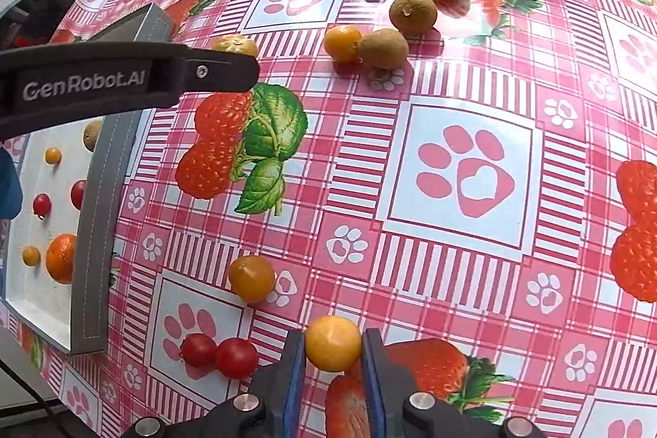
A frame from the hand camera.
<question>Any idea how wide the yellow tomato at x=250, y=279 is in inches? Answer in JSON.</question>
<answer>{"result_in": 0.9}</answer>
